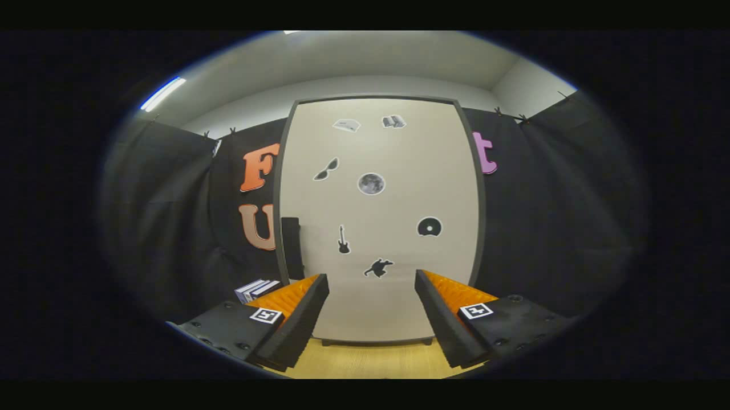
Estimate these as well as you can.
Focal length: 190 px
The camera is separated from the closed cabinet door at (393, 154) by 327 mm.
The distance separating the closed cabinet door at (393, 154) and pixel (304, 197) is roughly 189 mm.
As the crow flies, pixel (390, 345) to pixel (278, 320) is 607 mm.
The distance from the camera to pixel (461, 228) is 323 mm.
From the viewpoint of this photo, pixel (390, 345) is 465 mm away.
